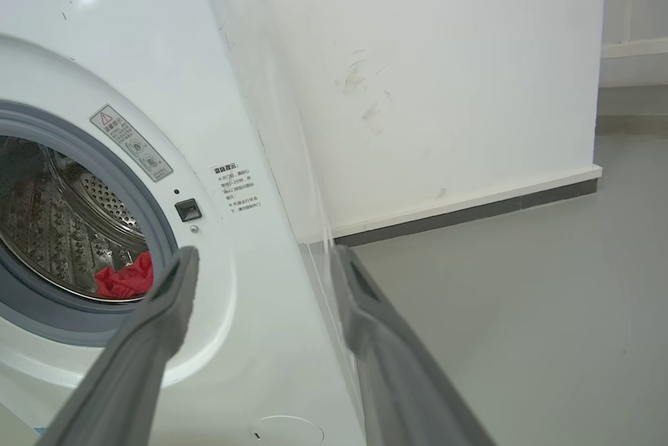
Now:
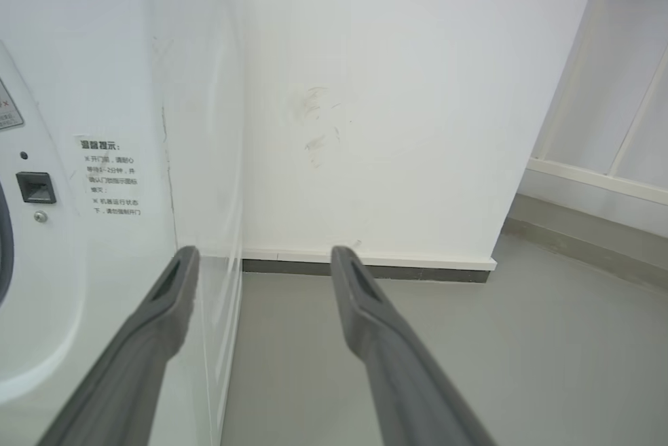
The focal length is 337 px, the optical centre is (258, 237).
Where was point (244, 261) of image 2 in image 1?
[337, 240]
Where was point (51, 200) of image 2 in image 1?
[199, 215]
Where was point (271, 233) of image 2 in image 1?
[353, 207]
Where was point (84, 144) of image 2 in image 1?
[216, 170]
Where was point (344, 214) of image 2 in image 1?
[418, 168]
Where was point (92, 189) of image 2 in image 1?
[227, 198]
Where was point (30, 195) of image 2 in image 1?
[185, 216]
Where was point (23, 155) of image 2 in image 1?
[176, 191]
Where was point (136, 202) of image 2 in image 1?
[256, 198]
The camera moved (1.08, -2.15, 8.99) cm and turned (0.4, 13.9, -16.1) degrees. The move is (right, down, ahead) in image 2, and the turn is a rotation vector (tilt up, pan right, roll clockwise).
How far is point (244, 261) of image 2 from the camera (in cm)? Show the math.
Same point in image 1: (337, 240)
Lens distortion: small
Without the rotation = (337, 240) rotated by (-0.4, -13.9, 16.1) degrees = (251, 252)
Disparity in y = 252 − 261 = -9 px, too small to triangulate
Depth by eye ≈ 94.0 cm
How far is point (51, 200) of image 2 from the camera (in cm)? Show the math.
Same point in image 1: (199, 215)
Lens distortion: small
Without the rotation = (199, 215) rotated by (-0.4, -13.9, 16.1) degrees = (119, 187)
Disparity in x = 119 − 51 = 68 px
Pixels from centre = 119 − 258 = -139 px
Depth = (focal length × move right − pixels from centre × move ahead) / disparity = (337 × 1.08 − (-139) × 8.99) / 68 = (363.96 − (-1249.61)) / 68 = 1613.57 / 68 = 23.7 cm
